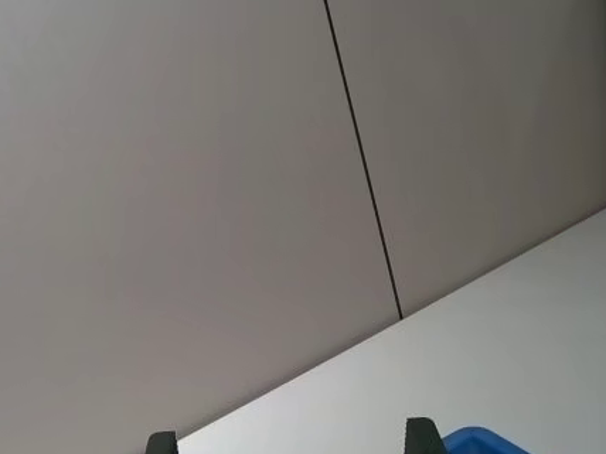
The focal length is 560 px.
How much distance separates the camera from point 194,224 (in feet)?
1.710

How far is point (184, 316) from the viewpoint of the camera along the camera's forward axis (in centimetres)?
52.4

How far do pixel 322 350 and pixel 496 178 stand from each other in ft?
1.009

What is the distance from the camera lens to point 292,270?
58.2cm

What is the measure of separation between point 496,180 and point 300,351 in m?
0.328

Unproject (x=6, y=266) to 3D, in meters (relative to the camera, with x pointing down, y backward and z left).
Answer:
(0.032, -0.435, 0.241)

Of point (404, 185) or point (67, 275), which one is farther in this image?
point (404, 185)

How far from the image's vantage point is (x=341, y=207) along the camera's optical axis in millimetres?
605

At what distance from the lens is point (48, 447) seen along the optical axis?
0.464 metres

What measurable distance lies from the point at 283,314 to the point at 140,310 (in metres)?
0.153

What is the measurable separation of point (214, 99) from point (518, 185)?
41.8 centimetres

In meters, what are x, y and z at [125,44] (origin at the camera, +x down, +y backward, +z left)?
(-0.157, -0.476, 0.153)

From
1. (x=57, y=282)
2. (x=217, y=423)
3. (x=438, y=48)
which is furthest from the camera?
(x=438, y=48)

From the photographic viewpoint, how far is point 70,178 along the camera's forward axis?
46.0cm

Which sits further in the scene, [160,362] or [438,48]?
[438,48]

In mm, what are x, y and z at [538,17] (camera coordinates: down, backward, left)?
(-252, -704, -283)

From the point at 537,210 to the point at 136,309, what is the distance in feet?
1.746

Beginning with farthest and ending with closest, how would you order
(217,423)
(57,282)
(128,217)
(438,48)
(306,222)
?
(438,48)
(306,222)
(217,423)
(128,217)
(57,282)

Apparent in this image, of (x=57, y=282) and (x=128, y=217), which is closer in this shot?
(x=57, y=282)

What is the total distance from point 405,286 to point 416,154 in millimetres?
152

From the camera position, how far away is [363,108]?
0.606 meters

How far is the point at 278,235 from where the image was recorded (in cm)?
56.9

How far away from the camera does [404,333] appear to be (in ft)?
2.034
